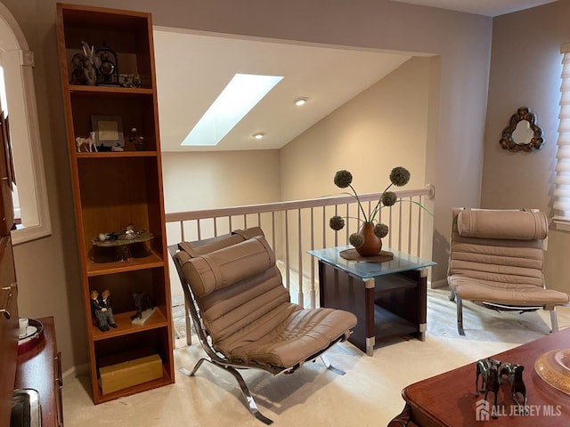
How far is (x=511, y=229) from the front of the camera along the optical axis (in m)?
3.15

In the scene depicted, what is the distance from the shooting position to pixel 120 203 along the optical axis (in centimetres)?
249

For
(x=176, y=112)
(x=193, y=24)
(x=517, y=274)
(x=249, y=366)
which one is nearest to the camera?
(x=249, y=366)

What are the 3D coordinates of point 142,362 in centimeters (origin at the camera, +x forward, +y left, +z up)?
(242, 83, -86)

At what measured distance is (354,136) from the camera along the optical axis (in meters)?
4.97

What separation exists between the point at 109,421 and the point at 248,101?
3.42m

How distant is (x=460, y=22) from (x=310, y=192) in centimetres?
286

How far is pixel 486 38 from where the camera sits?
3787mm

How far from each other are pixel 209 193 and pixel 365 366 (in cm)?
389

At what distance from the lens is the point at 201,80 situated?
377 centimetres

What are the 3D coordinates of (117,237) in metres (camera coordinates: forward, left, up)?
(2.31, 0.92, -0.13)

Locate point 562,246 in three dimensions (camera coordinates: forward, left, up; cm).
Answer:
(354, -234, -28)

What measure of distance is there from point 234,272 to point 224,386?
2.19ft

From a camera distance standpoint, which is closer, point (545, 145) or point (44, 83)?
point (44, 83)

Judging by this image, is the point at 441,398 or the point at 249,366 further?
the point at 249,366

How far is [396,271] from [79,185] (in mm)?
1954

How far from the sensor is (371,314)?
105 inches

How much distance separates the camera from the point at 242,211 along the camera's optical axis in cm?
285

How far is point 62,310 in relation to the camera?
2.44 meters

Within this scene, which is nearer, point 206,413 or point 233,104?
point 206,413

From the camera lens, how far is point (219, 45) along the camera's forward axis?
3.36 m

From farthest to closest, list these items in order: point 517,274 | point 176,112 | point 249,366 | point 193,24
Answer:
1. point 176,112
2. point 517,274
3. point 193,24
4. point 249,366

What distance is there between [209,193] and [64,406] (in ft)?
12.8
